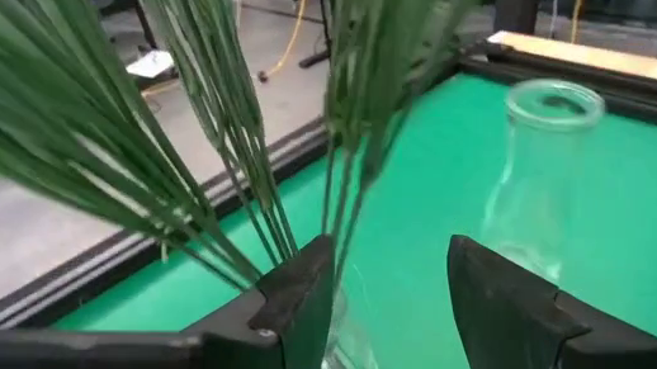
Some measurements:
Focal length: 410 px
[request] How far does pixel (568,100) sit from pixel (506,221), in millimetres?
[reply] 84 mm
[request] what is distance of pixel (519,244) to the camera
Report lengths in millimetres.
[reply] 260 mm
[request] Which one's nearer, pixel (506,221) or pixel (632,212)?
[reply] pixel (506,221)
